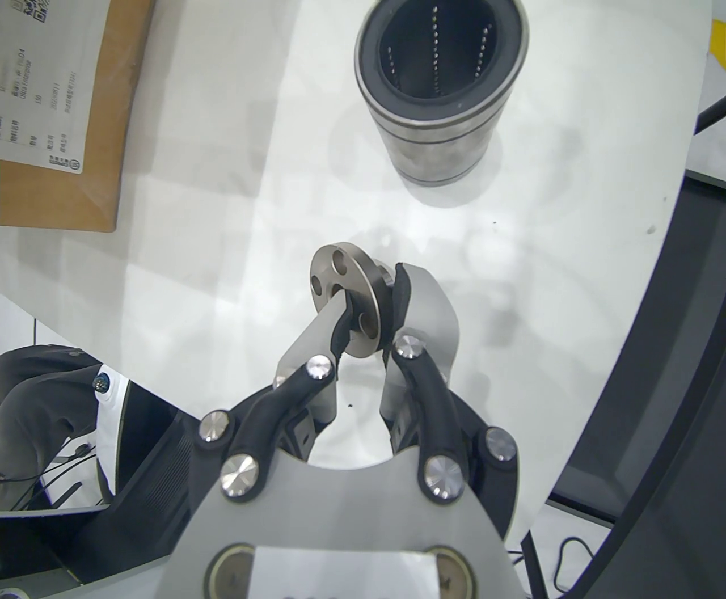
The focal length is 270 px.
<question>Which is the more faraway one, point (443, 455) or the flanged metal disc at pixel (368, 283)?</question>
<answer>The flanged metal disc at pixel (368, 283).</answer>
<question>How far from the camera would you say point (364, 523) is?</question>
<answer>Around 5.1 cm.</answer>
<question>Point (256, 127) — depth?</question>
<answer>Around 17.3 cm.</answer>
